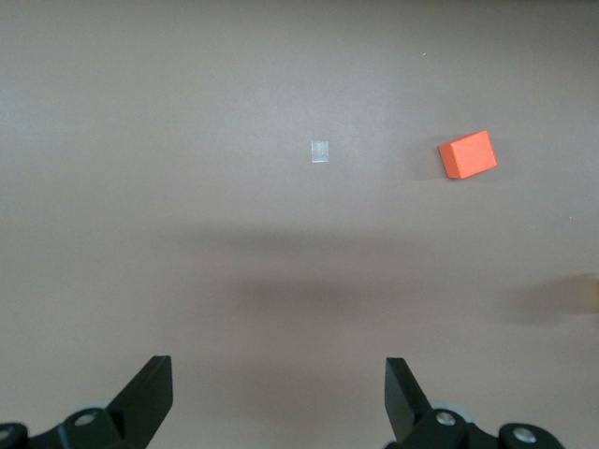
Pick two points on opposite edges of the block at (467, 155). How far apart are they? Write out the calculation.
Actual size ≈ 5.1 cm
Opposite edges: (461, 137), (474, 174)
Size in pixels = sqrt((474 - 461)^2 + (174 - 137)^2) = 39 px
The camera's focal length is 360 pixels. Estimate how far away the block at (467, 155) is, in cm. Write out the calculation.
Distance from the camera = focal length * actual size / size in pixels = 360 * 5.1 / 39 = 47.1 cm
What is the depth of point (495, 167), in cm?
51.8
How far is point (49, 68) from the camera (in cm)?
50.6
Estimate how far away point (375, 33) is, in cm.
49.2
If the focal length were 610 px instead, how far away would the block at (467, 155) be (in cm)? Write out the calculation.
Distance from the camera = focal length * actual size / size in pixels = 610 * 5.1 / 39 = 79.8 cm
